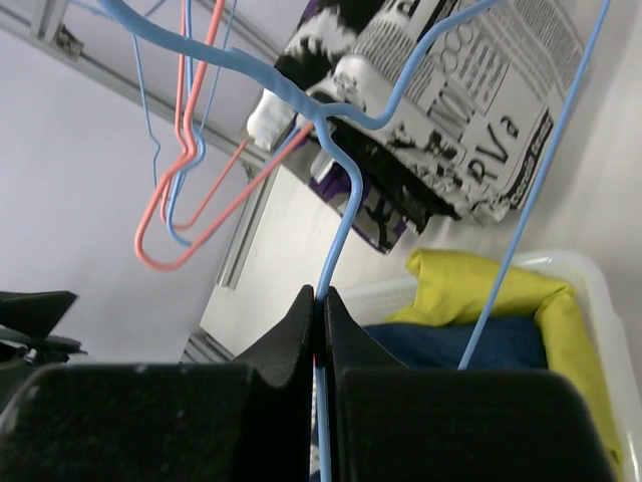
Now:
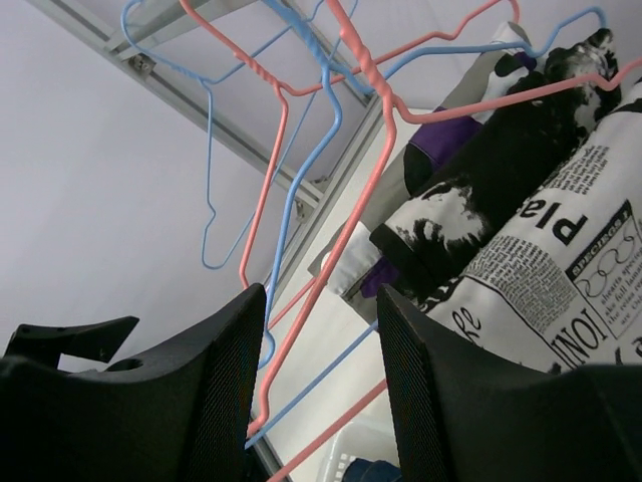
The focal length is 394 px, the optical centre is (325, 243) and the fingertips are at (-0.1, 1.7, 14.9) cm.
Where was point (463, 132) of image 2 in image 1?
out of view
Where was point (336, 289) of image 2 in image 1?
[264, 144]
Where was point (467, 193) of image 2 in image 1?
[337, 11]
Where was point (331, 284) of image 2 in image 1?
[258, 139]
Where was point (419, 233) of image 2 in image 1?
[305, 46]
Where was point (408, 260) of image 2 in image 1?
[301, 70]
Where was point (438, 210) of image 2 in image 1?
[317, 28]
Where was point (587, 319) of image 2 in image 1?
[452, 92]
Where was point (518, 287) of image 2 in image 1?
[380, 55]
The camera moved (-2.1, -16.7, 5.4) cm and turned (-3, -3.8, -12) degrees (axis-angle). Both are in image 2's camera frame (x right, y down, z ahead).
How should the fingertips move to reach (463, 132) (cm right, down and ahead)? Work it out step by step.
In image 1: out of view, so can't triangulate
Depth by eye ≈ 32.1 cm
Right of the camera ≈ 11.4 cm
Down from the camera ≈ -9.1 cm
Offset = (right, down, depth) - fingertips = (11.4, -9.1, 32.1) - (-0.1, 1.7, 14.9) = (11.5, -10.8, 17.2) cm
Would the fingertips close on that exact spot? no
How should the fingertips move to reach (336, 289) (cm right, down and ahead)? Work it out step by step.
In image 1: (264, 144)
Lens distortion: small
Corrected for the turn = (264, 144) rotated by (3, 3.8, 12) degrees = (314, 115)
Disparity in y = 115 - 289 = -174 px
Pixels from centre = 115 - 243 = -128 px
Depth = (focal length × move down - pixels from centre × move ahead) / disparity = (394 × (-16.7) - (-128) × 5.4) / (-174) = (-6579.8 - (-691.2)) / (-174) = -5888.6 / (-174) = 33.8 cm
Right of the camera = (x - centre x) × depth / focal length = (336 - 325) × 33.8 / 394 = 0.9 cm
Down from the camera = (y - centre y) × depth / focal length = (289 - 243) × 33.8 / 394 = 3.9 cm
Offset = (right, down, depth) - fingertips = (0.9, 3.9, 33.8) - (-0.1, 1.7, 14.9) = (1.0, 2.2, 18.9) cm
Would the fingertips close on that exact spot? no
